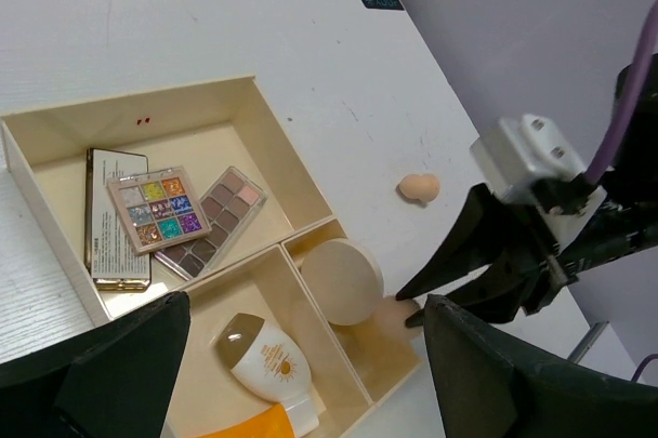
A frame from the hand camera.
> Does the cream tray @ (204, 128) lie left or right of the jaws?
left
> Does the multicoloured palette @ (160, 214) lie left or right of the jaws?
left
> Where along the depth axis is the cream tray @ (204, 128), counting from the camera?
roughly 45.7 centimeters
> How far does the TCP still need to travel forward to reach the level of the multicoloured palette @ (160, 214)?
roughly 18.5 centimeters
